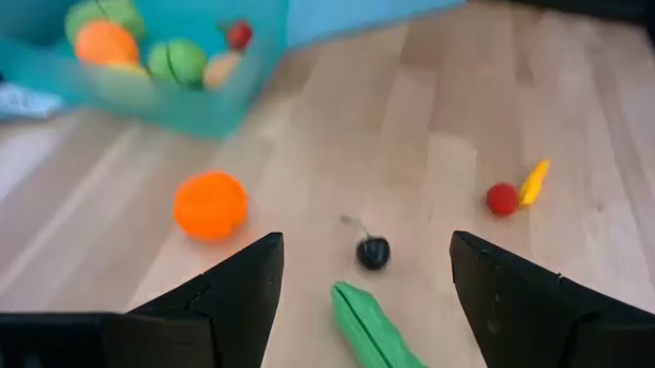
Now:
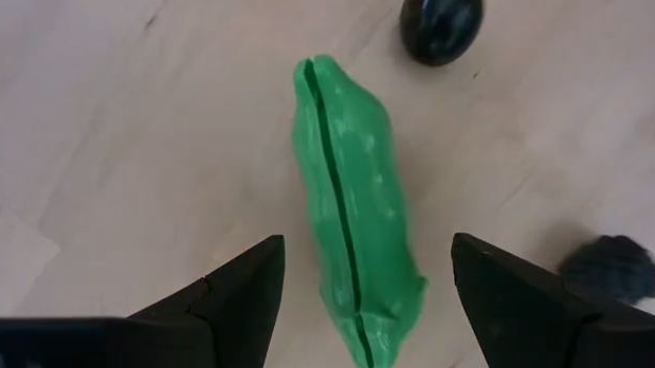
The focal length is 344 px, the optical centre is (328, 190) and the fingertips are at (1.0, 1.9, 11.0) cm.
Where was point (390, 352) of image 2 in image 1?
out of view
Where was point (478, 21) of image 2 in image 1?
[389, 249]
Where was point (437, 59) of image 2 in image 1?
[379, 267]
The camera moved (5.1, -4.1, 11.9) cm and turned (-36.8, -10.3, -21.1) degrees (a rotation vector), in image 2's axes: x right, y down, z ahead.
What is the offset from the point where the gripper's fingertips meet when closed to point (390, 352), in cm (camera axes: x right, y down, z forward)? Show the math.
In image 1: out of view, so can't triangulate
Estimated depth ≈ 10.0 cm
Right of the camera = (x - centre x) × depth / focal length = (390 - 328) × 10.0 / 344 = 1.8 cm
Down from the camera = (y - centre y) × depth / focal length = (352 - 190) × 10.0 / 344 = 4.7 cm
Offset = (right, down, depth) - fingertips = (1.8, 4.7, 10.0) - (1.0, 1.9, 11.0) = (0.8, 2.8, -1.0) cm
Between the fingers? no
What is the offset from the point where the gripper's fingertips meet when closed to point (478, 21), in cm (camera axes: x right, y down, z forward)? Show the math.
In image 1: (389, 249)
Lens distortion: small, but the point shifts too little to triangulate reliably
Estimated depth ≈ 9.8 cm
Right of the camera = (x - centre x) × depth / focal length = (478 - 328) × 9.8 / 344 = 4.3 cm
Down from the camera = (y - centre y) × depth / focal length = (21 - 190) × 9.8 / 344 = -4.8 cm
Offset = (right, down, depth) - fingertips = (4.3, -4.8, 9.8) - (1.0, 1.9, 11.0) = (3.3, -6.7, -1.2) cm
Between the fingers? no
